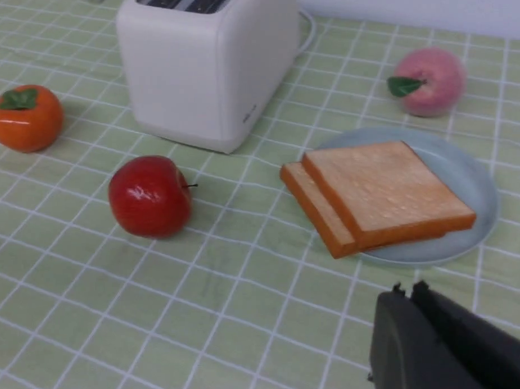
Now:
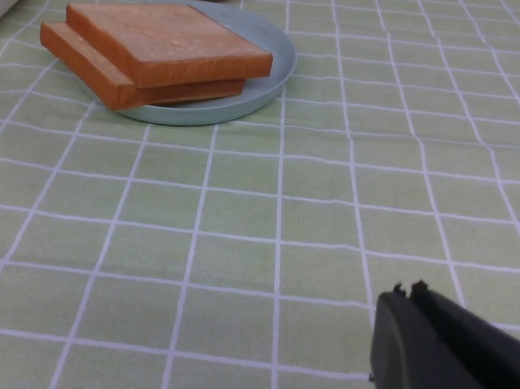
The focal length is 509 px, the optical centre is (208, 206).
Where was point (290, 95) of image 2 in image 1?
[489, 243]
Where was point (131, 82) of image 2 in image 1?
[353, 240]
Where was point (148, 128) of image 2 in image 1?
[359, 265]
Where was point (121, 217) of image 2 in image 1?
[336, 351]
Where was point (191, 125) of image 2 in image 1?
[396, 267]
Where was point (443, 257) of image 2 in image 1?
out of view
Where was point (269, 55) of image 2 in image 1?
[473, 214]
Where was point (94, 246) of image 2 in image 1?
[316, 374]
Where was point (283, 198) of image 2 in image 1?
hidden
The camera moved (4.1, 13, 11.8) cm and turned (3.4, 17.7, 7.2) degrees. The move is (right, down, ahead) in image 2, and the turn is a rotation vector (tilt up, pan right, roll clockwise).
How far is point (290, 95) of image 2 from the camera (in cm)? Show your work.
Same point in image 1: (489, 243)
Lens distortion: small
Without the rotation = (489, 243) rotated by (-3.4, -17.7, -7.2) degrees = (314, 245)
Shift in y = 245 − 95 = 150 px
Pixels from centre = 245 − 206 = 39 px
Depth = (focal length × move down − pixels from centre × move ahead) ÷ shift = (509 × 13 − 39 × 11.8) ÷ 150 = (6617 − 460.2) ÷ 150 = 6156.8 ÷ 150 = 41.0 cm
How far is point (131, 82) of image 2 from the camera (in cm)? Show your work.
Same point in image 1: (353, 240)
Lens distortion: small
Without the rotation = (353, 240) rotated by (-3.4, -17.7, -7.2) degrees = (198, 261)
Shift in y = 261 − 82 = 179 px
Pixels from centre = 261 − 206 = 55 px
Depth = (focal length × move down − pixels from centre × move ahead) ÷ shift = (509 × 13 − 55 × 11.8) ÷ 179 = (6617 − 649) ÷ 179 = 5968 ÷ 179 = 33.3 cm
